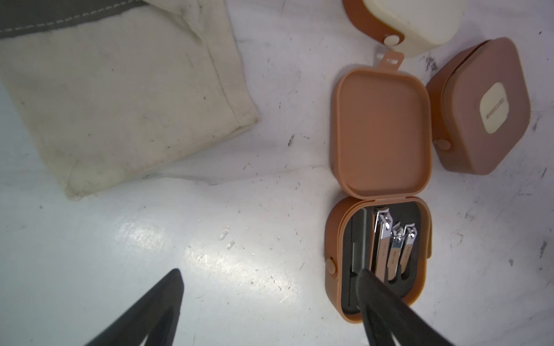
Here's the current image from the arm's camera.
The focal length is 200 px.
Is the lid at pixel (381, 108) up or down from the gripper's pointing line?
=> Up.
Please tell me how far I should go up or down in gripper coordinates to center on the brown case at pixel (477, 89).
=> Up by 69mm.
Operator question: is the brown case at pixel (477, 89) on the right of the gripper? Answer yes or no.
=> Yes.
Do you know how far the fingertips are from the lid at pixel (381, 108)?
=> Approximately 169mm.
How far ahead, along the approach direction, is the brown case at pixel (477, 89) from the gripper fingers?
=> Approximately 133mm.
